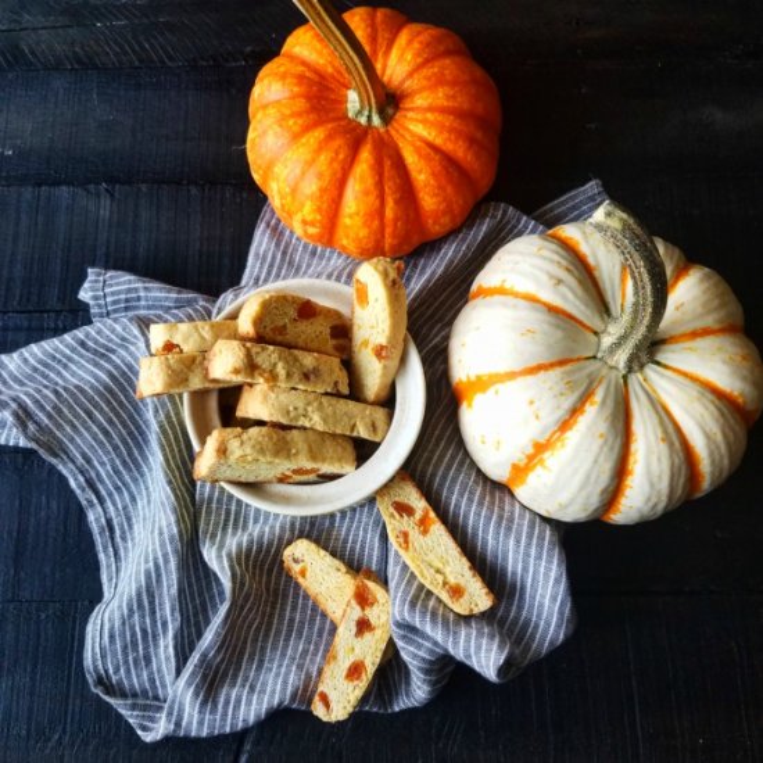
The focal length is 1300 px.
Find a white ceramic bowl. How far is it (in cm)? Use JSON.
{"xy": [366, 470], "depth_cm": 77.7}
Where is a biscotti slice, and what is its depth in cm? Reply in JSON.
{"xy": [272, 455], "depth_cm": 73.7}
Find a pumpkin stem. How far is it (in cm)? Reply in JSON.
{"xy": [645, 289], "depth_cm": 70.3}
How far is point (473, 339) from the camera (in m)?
0.785
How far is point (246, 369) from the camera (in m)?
0.734
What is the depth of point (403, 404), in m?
0.789
